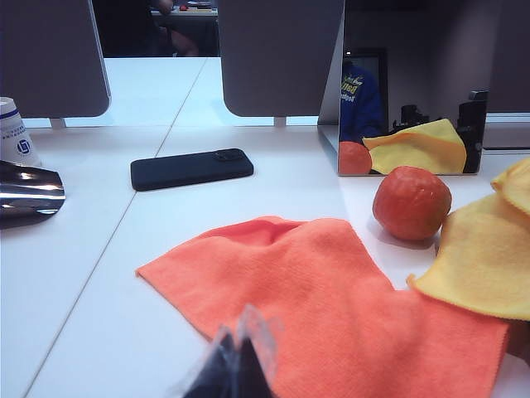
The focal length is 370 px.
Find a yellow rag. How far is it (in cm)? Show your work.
Pixel: (431, 147)
Opposite edges: (373, 165), (463, 143)
Apparent size = √((463 − 373)² + (165 − 143)²) = 93 px
Actual size ≈ 12.3 cm
Distance from the camera = focal length × actual size / apparent size = 370 × 12.3 / 93 = 48.9 cm
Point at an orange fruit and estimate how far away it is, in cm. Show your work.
Pixel: (412, 199)
Opposite edges: (394, 235), (429, 171)
Apparent size = √((429 − 394)² + (235 − 171)²) = 73 px
Actual size ≈ 6.9 cm
Distance from the camera = focal length × actual size / apparent size = 370 × 6.9 / 73 = 35.0 cm
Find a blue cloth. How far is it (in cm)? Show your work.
Pixel: (361, 112)
Opposite edges: (361, 143), (363, 69)
Apparent size = √((363 − 361)² + (143 − 69)²) = 74 px
Actual size ≈ 9.4 cm
Distance from the camera = focal length × actual size / apparent size = 370 × 9.4 / 74 = 47.0 cm
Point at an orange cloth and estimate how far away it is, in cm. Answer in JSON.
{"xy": [359, 337], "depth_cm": 23.7}
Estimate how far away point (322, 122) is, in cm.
68.4
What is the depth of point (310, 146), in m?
0.611
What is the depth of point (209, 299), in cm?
30.2
